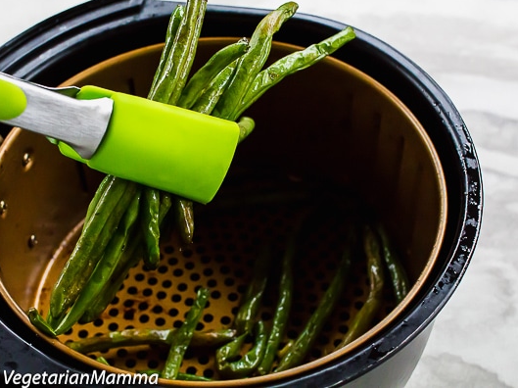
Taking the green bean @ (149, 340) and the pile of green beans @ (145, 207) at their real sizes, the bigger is the pile of green beans.
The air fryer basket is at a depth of 538 millimetres.
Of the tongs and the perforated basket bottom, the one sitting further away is the perforated basket bottom.
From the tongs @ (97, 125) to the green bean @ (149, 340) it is 118 millimetres.
